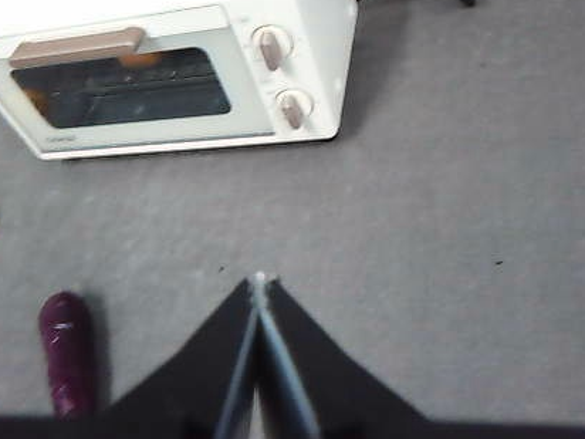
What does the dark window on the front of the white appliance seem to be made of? It seems to be made of glass.
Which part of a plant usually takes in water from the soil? The roots
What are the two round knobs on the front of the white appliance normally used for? They are turned to adjust the appliance's settings, such as heat or time.
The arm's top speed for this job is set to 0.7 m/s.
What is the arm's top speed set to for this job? The arm's top speed is set to 0.7 m/s.
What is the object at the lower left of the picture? A purple eggplant
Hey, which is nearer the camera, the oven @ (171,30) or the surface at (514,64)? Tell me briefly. The oven @ (171,30) is closest.
